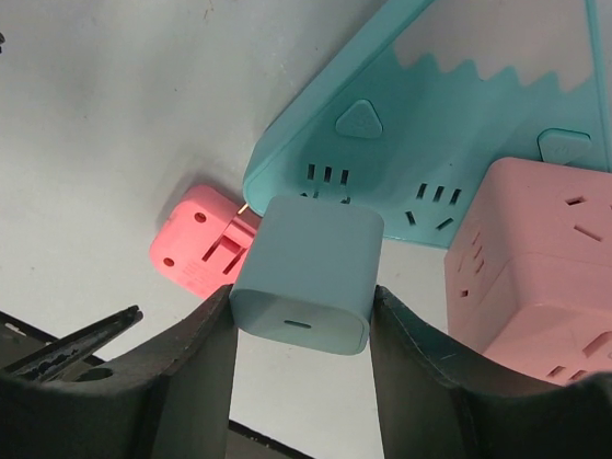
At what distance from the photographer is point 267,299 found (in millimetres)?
124

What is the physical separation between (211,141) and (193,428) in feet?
0.469

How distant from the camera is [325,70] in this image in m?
0.158

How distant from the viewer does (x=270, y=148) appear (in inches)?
6.47

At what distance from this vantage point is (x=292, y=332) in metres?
0.133

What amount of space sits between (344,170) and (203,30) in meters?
0.082

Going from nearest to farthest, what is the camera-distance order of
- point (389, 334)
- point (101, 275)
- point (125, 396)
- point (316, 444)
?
point (125, 396) < point (389, 334) < point (101, 275) < point (316, 444)

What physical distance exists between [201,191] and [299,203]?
0.077 m

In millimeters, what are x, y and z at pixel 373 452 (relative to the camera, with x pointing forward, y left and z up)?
(317, -51, -169)

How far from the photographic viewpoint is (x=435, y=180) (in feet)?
0.508

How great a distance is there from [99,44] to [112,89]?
0.73 inches

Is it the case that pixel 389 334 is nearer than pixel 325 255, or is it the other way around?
pixel 389 334

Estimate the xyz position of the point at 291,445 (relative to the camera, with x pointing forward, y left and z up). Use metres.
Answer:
(0.330, 0.011, -0.170)

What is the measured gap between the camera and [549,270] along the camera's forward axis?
110 mm

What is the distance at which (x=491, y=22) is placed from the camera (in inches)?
4.62

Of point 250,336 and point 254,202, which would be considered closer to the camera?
point 254,202

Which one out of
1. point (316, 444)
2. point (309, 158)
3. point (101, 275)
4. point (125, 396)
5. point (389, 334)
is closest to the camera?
point (125, 396)

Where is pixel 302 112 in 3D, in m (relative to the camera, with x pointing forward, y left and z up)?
(0.153, 0.001, 0.042)

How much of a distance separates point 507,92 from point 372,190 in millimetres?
56

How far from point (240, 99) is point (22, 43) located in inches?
3.85

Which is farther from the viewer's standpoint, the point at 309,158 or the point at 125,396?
the point at 309,158

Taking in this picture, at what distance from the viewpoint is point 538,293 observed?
0.105 m

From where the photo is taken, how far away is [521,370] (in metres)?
0.127
